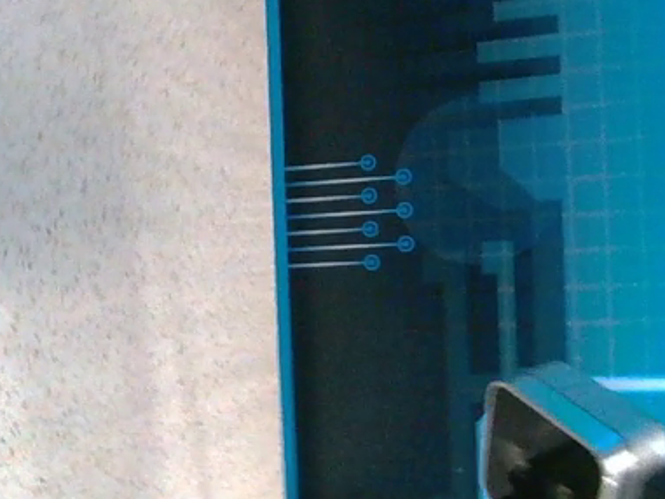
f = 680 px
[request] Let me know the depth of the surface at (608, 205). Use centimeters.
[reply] Around 68.6cm.
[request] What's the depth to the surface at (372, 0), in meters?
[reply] Approximately 0.772m.
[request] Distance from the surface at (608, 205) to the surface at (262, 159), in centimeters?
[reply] I'd say 35.7cm.
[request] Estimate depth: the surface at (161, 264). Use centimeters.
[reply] I'd say 49.7cm.
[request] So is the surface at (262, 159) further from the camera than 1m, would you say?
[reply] no
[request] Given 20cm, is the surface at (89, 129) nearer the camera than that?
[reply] no
